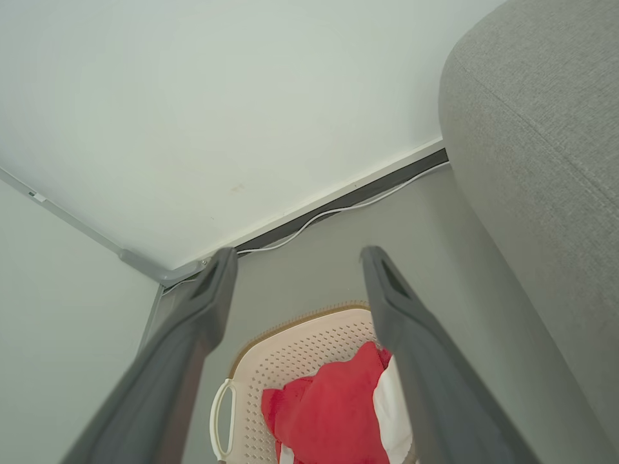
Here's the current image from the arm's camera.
For this photo, is the spot at (238, 316) or the spot at (265, 432) closer to the camera?
(A) the spot at (265, 432) (B) the spot at (238, 316)
=> (A)
Of the spot at (388, 381) and the spot at (374, 155), which lies nearer to the camera?
(A) the spot at (374, 155) (B) the spot at (388, 381)
=> (B)
Let me know the depth of the spot at (325, 250).
(A) 691 millimeters (B) 192 millimeters (C) 1313 millimeters (D) 364 millimeters
=> (A)
Checking: how far is the spot at (430, 110) from my camera right now?
(A) 592 millimeters (B) 265 millimeters (C) 396 millimeters (D) 178 millimeters
=> (A)
